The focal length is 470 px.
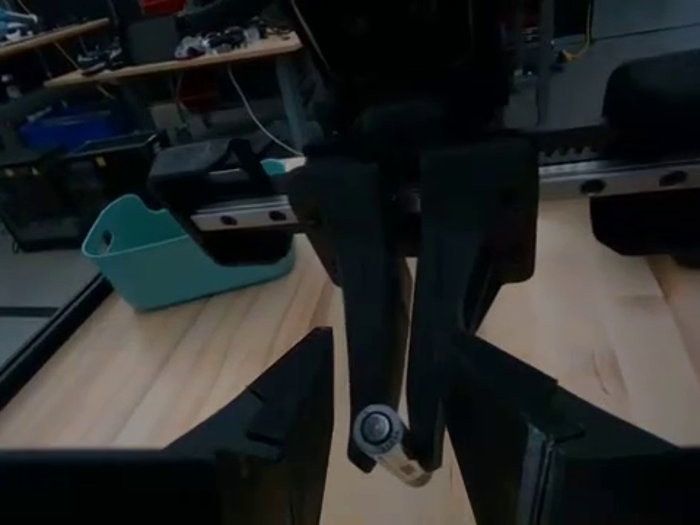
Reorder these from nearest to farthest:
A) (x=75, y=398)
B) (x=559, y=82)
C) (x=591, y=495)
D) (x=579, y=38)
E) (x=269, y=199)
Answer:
(x=591, y=495) < (x=269, y=199) < (x=75, y=398) < (x=559, y=82) < (x=579, y=38)

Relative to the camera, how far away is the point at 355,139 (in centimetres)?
14.5

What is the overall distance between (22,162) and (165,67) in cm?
86.8

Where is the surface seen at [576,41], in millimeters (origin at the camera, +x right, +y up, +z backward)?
(1717, 1675, -3612)

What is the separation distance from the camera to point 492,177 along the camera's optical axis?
0.121m

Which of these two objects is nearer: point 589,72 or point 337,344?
point 337,344

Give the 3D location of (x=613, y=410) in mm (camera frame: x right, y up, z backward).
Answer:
(161, -90, -290)

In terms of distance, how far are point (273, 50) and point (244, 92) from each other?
0.641 meters

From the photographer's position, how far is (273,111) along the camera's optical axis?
285.2 cm

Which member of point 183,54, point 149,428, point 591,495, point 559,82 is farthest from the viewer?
point 559,82

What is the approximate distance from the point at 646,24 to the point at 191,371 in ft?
14.837

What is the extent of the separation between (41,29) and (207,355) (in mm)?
3786

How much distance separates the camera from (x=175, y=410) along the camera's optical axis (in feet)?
1.154

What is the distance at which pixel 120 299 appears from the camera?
1.626 feet

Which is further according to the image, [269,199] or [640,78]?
[269,199]

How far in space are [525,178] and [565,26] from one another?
164.35 inches

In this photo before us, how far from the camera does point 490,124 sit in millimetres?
145

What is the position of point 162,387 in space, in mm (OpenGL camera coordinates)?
(-152, -101, -375)

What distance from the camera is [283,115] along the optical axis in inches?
112.40

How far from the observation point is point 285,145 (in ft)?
9.209

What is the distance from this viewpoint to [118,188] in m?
2.237

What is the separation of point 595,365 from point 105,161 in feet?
7.591

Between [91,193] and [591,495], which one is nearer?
[591,495]
